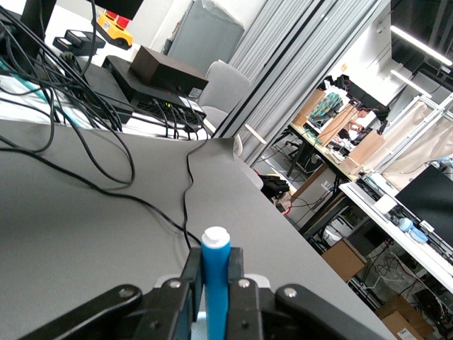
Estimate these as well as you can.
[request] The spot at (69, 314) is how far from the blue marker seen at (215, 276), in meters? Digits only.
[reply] 0.07
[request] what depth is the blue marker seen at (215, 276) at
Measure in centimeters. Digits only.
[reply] 15
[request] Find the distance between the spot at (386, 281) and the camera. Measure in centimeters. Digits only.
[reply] 276
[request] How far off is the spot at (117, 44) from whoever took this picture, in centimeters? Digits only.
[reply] 102
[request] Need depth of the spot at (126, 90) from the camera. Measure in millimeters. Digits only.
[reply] 649
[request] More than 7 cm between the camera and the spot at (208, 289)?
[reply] yes
